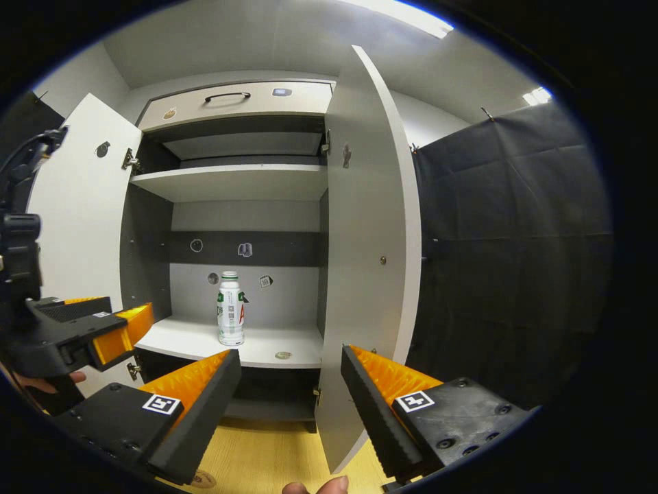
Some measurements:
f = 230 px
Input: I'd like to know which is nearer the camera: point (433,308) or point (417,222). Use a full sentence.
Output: Of the two, point (433,308) and point (417,222), the one nearest the camera is point (417,222).
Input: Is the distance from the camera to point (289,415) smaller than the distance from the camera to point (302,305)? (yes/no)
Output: Yes
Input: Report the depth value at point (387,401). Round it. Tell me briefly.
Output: The distance between the lens and point (387,401) is 7 centimetres.
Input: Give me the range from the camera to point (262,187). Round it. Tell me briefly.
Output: The depth at point (262,187) is 52 centimetres.
